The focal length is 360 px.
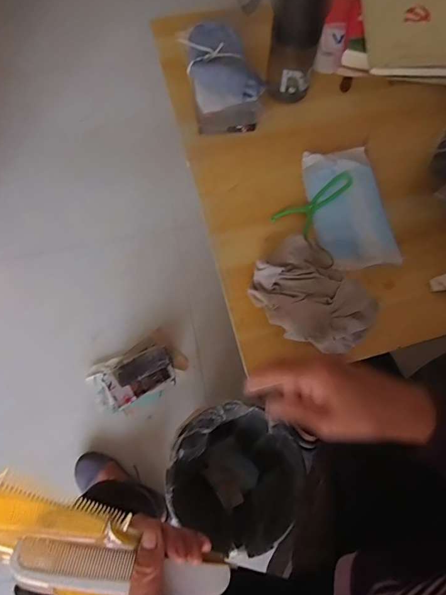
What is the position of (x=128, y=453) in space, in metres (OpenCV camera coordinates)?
(-0.230, 0.383, 0.911)

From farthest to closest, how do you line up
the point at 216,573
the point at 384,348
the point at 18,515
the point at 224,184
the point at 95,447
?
the point at 95,447, the point at 224,184, the point at 384,348, the point at 216,573, the point at 18,515

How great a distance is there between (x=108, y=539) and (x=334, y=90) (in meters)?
0.69

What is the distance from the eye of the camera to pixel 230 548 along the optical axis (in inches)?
24.24

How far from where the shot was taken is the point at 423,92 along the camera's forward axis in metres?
0.59

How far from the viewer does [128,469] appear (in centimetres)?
90.1

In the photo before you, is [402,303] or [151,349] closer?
[402,303]

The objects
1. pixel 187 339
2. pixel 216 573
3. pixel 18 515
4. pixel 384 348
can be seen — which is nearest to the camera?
pixel 18 515

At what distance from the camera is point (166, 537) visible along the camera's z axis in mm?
297

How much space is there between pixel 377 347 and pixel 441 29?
554mm

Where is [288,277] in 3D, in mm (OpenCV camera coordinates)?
(81, -25, 440)

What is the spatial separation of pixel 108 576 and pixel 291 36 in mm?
651

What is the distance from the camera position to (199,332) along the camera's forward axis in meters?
1.01

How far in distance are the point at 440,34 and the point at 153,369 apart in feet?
2.95

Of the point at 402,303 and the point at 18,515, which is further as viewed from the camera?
the point at 402,303

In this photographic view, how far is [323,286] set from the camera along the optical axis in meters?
0.43

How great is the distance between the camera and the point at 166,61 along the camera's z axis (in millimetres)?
607

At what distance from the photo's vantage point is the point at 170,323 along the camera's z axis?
39.83 inches

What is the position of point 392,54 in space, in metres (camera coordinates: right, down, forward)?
(0.286, -0.409, 0.588)

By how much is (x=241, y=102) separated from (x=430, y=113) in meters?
0.34

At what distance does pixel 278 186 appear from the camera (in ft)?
1.75

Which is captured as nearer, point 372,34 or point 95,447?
point 372,34

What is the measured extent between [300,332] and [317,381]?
4.76 inches
